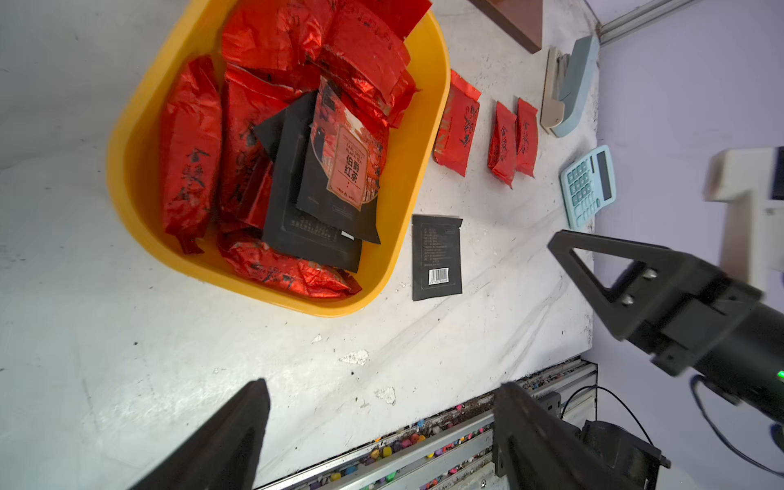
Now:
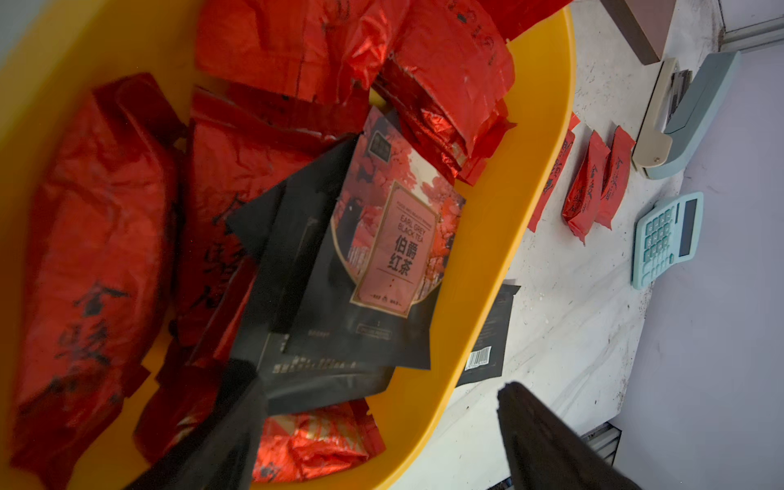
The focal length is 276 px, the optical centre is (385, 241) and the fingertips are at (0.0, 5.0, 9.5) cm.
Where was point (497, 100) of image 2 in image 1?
[401, 71]
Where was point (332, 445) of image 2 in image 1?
[326, 275]
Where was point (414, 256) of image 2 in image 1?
[358, 171]
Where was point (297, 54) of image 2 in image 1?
[275, 47]
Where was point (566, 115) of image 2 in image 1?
[447, 77]
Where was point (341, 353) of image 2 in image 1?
[326, 219]
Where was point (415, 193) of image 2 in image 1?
[352, 133]
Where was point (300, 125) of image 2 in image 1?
[282, 83]
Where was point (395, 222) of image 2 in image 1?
[344, 146]
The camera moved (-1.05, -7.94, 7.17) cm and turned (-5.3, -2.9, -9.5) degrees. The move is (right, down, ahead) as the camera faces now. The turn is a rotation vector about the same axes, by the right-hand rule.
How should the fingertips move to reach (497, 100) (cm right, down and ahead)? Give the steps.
In image 1: (401, 71)
Lens distortion: small, but non-square pixels can throw off triangulation
Depth ~ 14.0 cm
Right of the camera ~ 5.7 cm
Down from the camera ~ -6.7 cm
From the fingertips = (right, down, depth) - fingertips = (5.7, -6.7, 14.0) - (0.0, 5.0, 9.5) = (5.7, -11.7, 4.5) cm
Between the fingers? no
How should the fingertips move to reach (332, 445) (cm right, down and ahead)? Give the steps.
In image 1: (326, 275)
Lens distortion: small
Without the rotation = (326, 275) rotated by (5.3, 2.9, 9.5) degrees = (338, 240)
Parallax in y = 240 - 445 = -205 px
Pixels from centre = 240 - 241 = -1 px
Depth = (focal length * move down - pixels from centre * move ahead) / parallax = (276 * (-7.94) - (-1) * 7.17) / (-205) = (-2191.44 - (-7.17)) / (-205) = -2184.27 / (-205) = 10.7 cm
Right of the camera ~ -2.0 cm
Down from the camera ~ 7.5 cm
From the fingertips = (right, down, depth) - fingertips = (-2.0, 7.5, 10.7) - (0.0, 5.0, 9.5) = (-2.0, 2.5, 1.2) cm
Between the fingers? no
